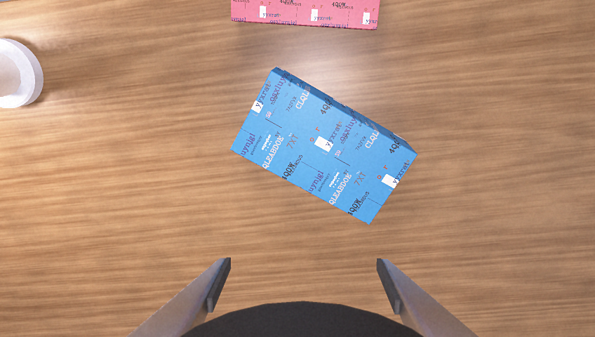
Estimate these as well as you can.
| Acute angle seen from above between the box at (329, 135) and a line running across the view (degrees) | 29 |
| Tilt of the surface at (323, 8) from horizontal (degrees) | 0 |
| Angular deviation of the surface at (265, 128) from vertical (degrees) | 90 |
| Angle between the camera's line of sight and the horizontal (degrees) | 72 |
